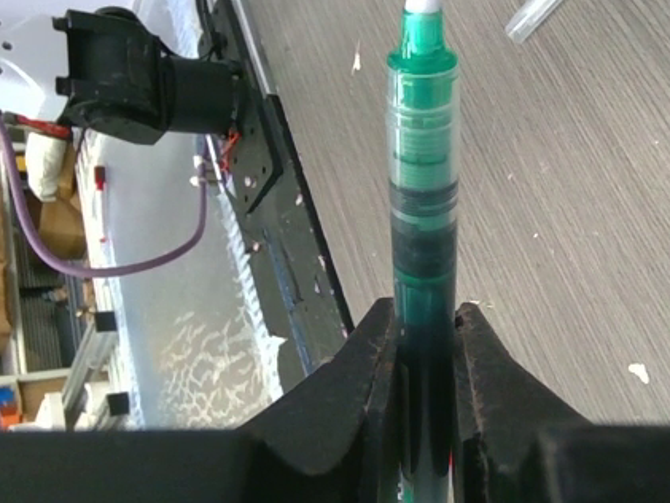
In this picture, how far from the camera is the point at (10, 97) in centimeters?
Answer: 51.7 centimetres
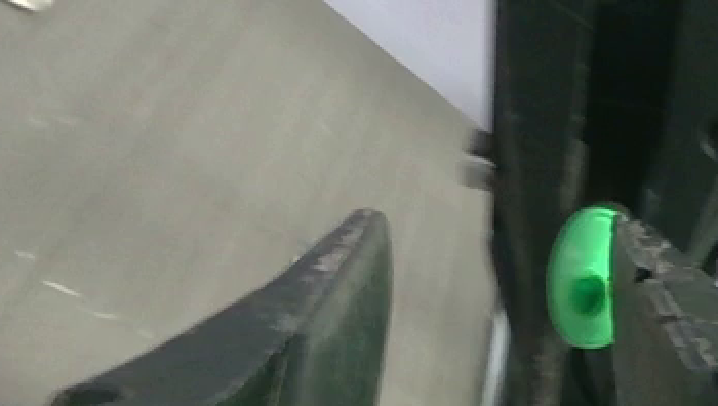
In this picture, how far from the camera is the point at (37, 388) in centimeters?
Answer: 45.6 centimetres
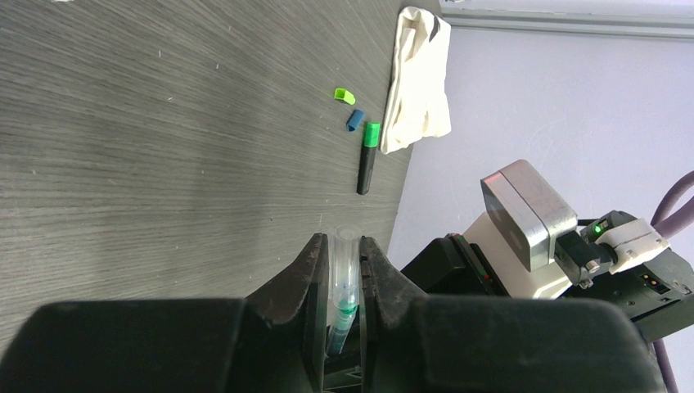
In this picture, how far from the camera is the point at (286, 74) in centimeters?
Answer: 30.1 centimetres
